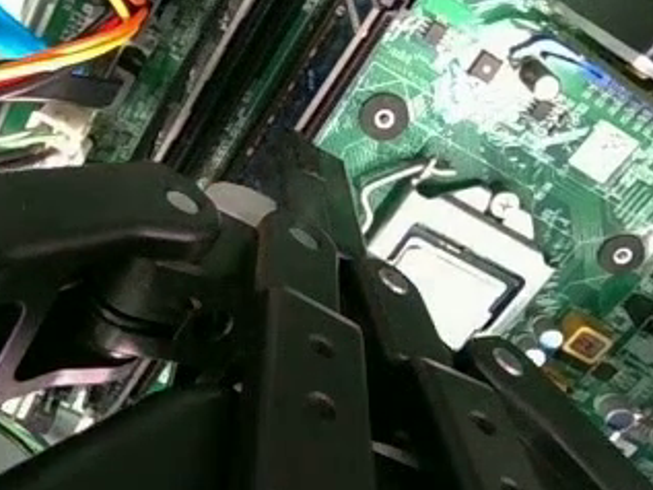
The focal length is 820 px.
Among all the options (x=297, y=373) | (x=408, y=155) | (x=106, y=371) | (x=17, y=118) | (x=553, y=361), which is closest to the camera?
(x=297, y=373)

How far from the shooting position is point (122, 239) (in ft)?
0.347

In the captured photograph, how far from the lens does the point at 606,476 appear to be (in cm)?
11.0

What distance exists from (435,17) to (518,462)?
121mm

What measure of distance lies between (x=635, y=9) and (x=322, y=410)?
87 mm

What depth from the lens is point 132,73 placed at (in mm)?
178

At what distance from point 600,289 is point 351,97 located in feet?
0.288

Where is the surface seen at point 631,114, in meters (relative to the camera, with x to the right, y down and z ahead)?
(0.073, -0.031, 0.204)

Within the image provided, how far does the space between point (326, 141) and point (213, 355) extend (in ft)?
0.334

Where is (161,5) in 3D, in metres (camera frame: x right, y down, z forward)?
(-0.037, -0.054, 0.179)

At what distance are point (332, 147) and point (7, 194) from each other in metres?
0.116

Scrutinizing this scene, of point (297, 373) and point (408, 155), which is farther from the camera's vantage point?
point (408, 155)

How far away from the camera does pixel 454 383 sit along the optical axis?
10.5cm

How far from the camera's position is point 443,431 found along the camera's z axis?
9.5 centimetres

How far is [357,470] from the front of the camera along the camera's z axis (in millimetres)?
79

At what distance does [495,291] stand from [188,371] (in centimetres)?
12.4

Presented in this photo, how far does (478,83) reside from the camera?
0.647 ft

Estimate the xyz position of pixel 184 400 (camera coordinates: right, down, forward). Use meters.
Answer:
(-0.015, 0.017, 0.087)

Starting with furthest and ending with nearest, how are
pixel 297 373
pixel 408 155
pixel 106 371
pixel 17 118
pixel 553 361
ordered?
pixel 553 361 → pixel 408 155 → pixel 17 118 → pixel 106 371 → pixel 297 373

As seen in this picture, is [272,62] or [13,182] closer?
[13,182]

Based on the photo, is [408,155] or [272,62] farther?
[408,155]

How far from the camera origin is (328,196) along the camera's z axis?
153mm

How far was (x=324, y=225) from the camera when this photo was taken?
5.58 inches
